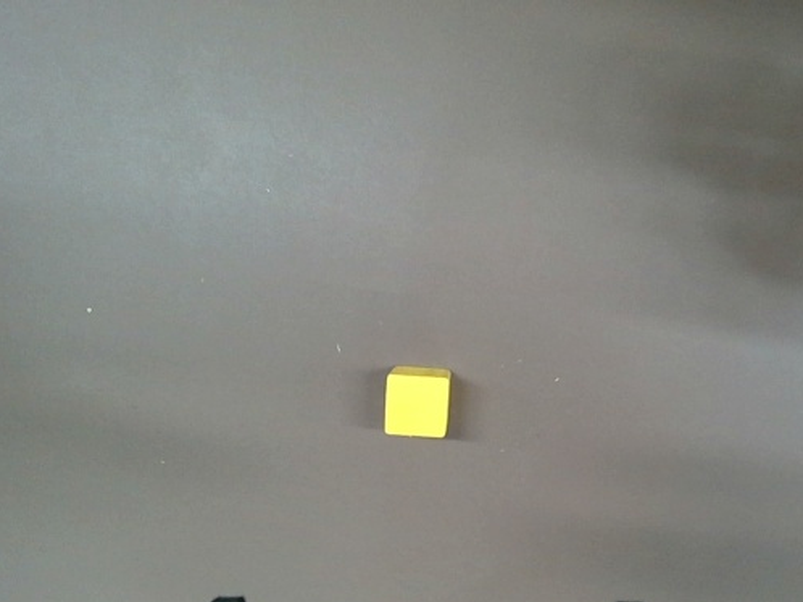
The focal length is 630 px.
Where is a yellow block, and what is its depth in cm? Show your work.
Location: (415, 391)
Edge pixels: (415, 434), (419, 367)
Span in pixels = sqrt((419 - 415)^2 + (434 - 367)^2) = 67 px
Actual span ≈ 5.6 cm
Distance from the camera = focal length * actual span / span in pixels = 630 * 5.6 / 67 = 52.7 cm
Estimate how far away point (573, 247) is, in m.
0.524
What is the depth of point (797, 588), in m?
0.576
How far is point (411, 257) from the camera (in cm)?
52.8
